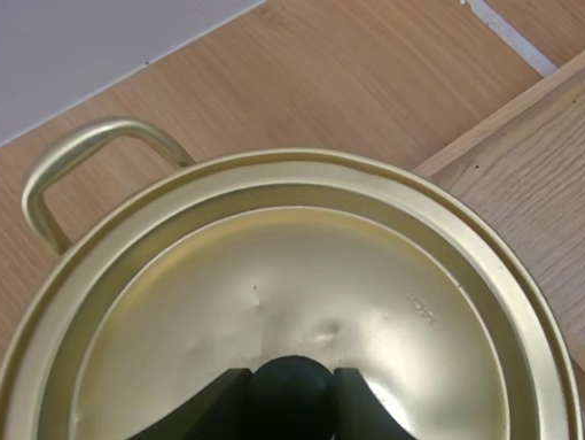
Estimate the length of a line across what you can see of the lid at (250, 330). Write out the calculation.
True span ~ 16.6 cm
Edge pixels: (29, 309), (568, 360)
Apparent span = sqrt((568 - 29)**2 + (360 - 309)**2) = 541 px
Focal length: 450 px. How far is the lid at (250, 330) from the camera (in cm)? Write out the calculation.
Distance = focal length * true span / apparent span = 450 * 16.6 / 541 = 13.8 cm
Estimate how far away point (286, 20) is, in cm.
26.5
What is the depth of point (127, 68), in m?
0.245
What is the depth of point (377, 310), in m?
0.142
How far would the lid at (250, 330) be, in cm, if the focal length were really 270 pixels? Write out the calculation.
Distance = focal length * true span / apparent span = 270 * 16.6 / 541 = 8.3 cm
